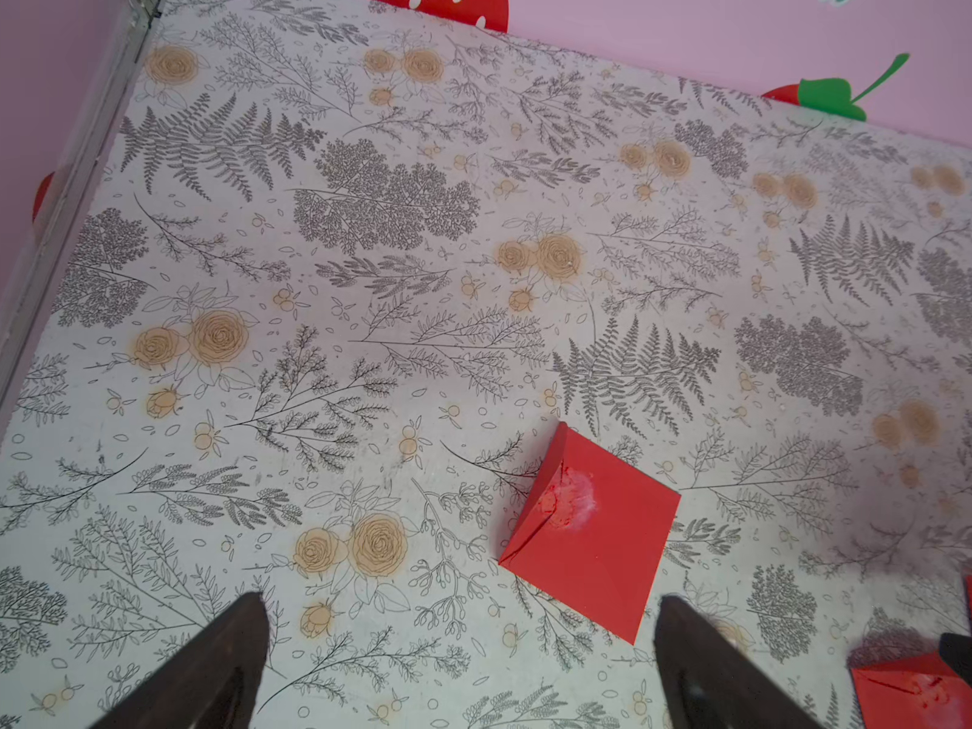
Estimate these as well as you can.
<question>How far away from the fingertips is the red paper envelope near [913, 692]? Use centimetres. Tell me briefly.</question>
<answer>Estimated at 39.5 centimeters.</answer>
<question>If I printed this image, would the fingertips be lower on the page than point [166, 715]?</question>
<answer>No.</answer>
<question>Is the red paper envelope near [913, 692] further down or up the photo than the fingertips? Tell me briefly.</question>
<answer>In the photo, the red paper envelope near [913, 692] appears further down.</answer>
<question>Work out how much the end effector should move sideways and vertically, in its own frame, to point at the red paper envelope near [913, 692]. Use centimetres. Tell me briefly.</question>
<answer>Move the gripper 31.0 centimeters right and 22.3 centimeters down.</answer>
